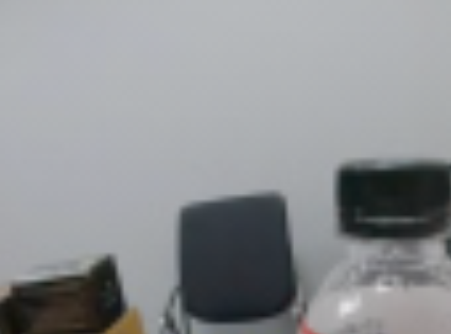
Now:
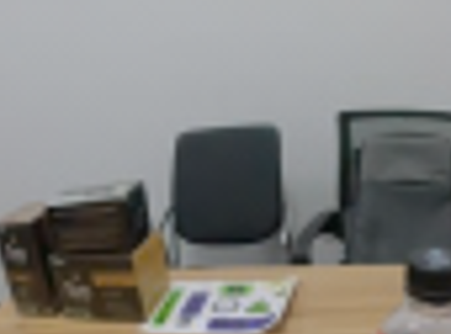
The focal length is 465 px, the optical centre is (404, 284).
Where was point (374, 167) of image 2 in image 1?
hidden
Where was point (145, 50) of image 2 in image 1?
[143, 122]
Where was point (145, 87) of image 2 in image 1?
[146, 161]
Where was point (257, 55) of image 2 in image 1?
[256, 121]
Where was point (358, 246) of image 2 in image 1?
hidden
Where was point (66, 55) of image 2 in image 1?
[63, 130]
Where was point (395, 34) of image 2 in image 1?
[396, 87]
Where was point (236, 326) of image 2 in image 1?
out of view
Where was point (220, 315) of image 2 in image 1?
out of view
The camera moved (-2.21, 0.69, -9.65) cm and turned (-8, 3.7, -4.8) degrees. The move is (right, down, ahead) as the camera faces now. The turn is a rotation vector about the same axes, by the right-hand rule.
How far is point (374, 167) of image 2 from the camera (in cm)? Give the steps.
Same point in image 1: hidden, so can't triangulate
Depth by eye ≈ 124.0 cm
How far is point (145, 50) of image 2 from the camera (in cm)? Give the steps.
Same point in image 1: (143, 122)
Lens distortion: too large to triangulate
Depth by eye ≈ 138.8 cm
